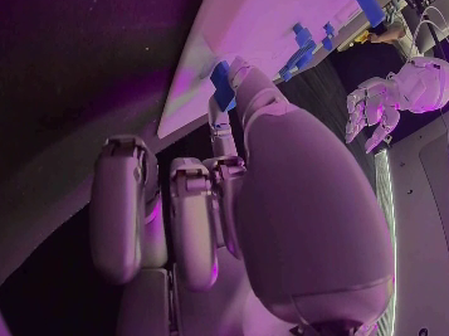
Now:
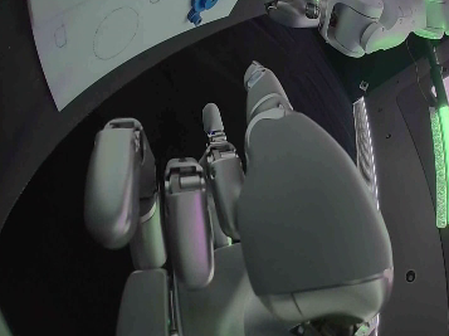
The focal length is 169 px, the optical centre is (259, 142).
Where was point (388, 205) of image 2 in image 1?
[404, 260]
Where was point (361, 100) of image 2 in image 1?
[384, 152]
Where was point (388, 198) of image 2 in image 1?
[405, 253]
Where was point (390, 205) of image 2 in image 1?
[407, 261]
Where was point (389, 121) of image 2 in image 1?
[411, 176]
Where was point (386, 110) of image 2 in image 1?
[409, 164]
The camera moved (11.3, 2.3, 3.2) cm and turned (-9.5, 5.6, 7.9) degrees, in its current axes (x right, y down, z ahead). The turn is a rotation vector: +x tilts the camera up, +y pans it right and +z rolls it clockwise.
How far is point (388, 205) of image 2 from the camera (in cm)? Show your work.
Match in image 1: (404, 260)
Lens distortion: too large to triangulate
Depth by eye ≈ 123.3 cm
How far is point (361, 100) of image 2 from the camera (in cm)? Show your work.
Match in image 1: (384, 152)
Lens distortion: too large to triangulate
Depth by eye ≈ 250.5 cm
